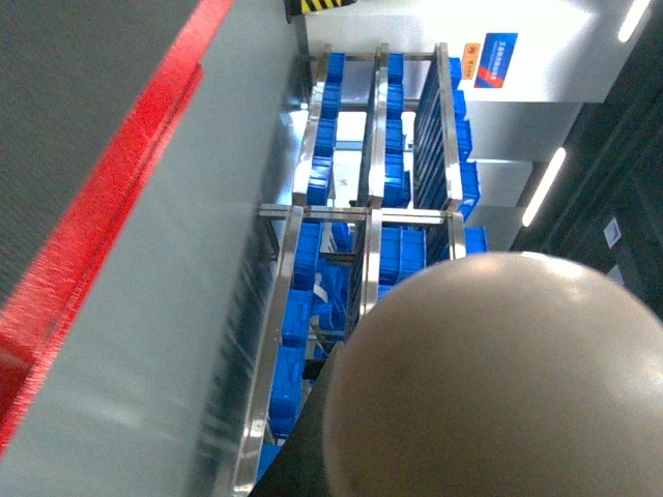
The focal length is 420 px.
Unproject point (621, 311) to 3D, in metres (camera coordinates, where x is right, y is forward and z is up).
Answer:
(0.050, 0.074, -0.010)

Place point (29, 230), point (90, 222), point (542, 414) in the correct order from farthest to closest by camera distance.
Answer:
point (90, 222), point (29, 230), point (542, 414)

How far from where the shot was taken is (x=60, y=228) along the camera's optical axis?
172 mm

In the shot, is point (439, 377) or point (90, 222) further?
point (90, 222)

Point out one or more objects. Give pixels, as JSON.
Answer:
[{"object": "tray", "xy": [402, 255]}]

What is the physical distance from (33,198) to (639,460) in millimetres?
201

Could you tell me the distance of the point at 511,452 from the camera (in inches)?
2.52

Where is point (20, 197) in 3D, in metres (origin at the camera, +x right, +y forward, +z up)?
(-0.122, 0.155, 0.023)

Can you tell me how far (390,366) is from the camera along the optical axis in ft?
0.25

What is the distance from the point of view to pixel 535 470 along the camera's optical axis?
0.06m

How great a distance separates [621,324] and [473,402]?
3.0 centimetres

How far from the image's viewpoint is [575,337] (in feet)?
0.23

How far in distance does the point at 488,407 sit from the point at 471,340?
1.2 cm

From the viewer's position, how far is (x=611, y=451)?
0.06 meters

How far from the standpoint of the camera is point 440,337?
0.245 ft

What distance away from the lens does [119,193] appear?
21.8 centimetres

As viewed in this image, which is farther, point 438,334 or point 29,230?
point 29,230
